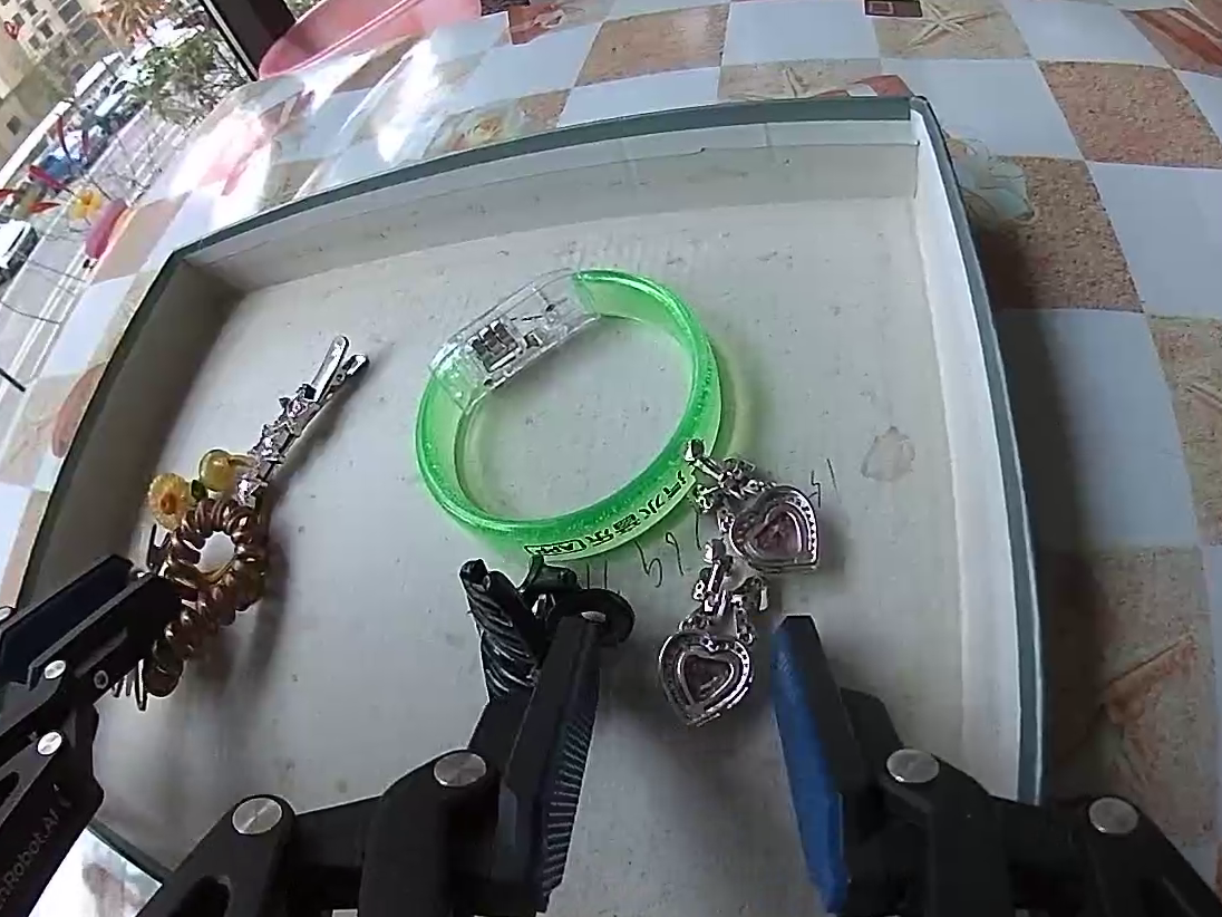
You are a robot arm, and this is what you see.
**i want the tray at <813, 231> where the heart-shaped pendant at <708, 674> is. how far left/right, up/down and forward/back in camera terms? (in inches) A rough figure will do.**
1 to the left, 4 down and 2 back

**Considering the gripper fingers open to 2 inches, is the heart-shaped pendant narrow enough to fit between them? Yes or no?**
Yes

